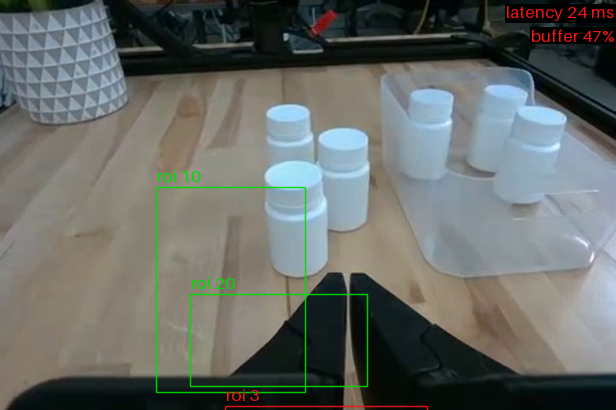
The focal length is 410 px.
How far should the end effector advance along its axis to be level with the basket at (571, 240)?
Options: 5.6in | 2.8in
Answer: 5.6in
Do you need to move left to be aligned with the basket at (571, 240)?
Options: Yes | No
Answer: No
